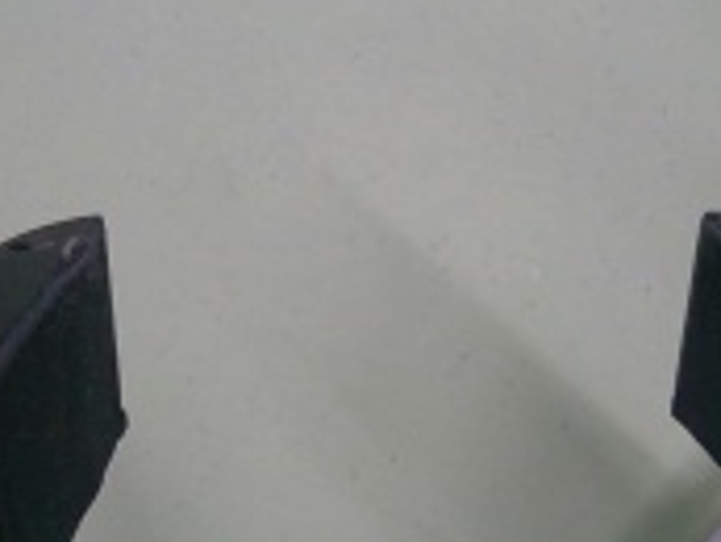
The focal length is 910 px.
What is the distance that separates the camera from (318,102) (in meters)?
0.172

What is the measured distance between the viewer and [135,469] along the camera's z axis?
145 mm

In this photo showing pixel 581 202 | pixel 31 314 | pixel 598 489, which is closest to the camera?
pixel 31 314

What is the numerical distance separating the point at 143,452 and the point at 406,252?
5.5 centimetres

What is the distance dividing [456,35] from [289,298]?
61 millimetres

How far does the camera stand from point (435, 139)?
0.536ft

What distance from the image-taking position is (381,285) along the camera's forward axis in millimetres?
152

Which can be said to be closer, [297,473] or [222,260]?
[297,473]

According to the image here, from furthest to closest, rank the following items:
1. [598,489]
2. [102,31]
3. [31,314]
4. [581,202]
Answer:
1. [102,31]
2. [581,202]
3. [598,489]
4. [31,314]

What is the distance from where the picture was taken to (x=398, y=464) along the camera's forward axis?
13.8 cm

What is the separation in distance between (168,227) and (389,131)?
0.144 feet

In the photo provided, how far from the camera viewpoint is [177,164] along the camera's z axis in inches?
6.78

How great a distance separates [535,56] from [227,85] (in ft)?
0.195

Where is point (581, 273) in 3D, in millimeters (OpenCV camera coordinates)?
(35, 0, 146)

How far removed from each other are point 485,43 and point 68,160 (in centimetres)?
8.4

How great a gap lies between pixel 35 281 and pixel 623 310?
92 millimetres

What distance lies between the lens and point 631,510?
128 millimetres

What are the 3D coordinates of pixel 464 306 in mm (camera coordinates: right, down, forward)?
(17, 6, 148)

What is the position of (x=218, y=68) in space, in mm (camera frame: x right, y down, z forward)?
(-28, -40, 181)

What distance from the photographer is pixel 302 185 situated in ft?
0.539

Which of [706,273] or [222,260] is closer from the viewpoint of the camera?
[706,273]

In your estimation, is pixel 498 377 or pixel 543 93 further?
pixel 543 93

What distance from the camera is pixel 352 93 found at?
0.563ft
